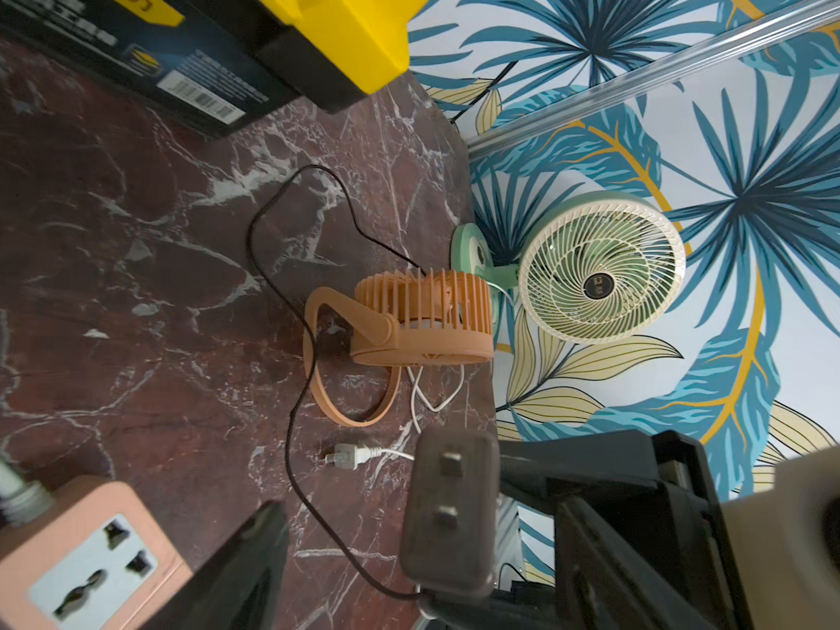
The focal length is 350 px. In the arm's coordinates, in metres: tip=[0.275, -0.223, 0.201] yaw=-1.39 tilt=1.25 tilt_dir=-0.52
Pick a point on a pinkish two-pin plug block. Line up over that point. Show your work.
Pinkish two-pin plug block: at (448, 513)
Where the gripper would land: (125, 487)
Offset right in the picture ≈ 0.010 m
Offset up in the picture ≈ -0.001 m
Picture right, in the arm's axes = (cos(yaw), sin(yaw)) = (cos(-1.39), sin(-1.39)) = (0.180, -0.984)
Picture up, in the arm's axes = (-sin(yaw), cos(yaw)) = (0.984, 0.180)
Move = offset right · picture right + offset up · picture up = 0.010 · (0.180, -0.984) + (-0.001) · (0.984, 0.180) = (0.001, -0.010) m
New position = tip + move = (0.275, -0.223) + (0.001, -0.010) = (0.276, -0.233) m
Distance to move = √(0.001² + (-0.010)²) = 0.010 m
Lined up to begin with (within 0.02 m)? 0.010 < 0.02, so yes
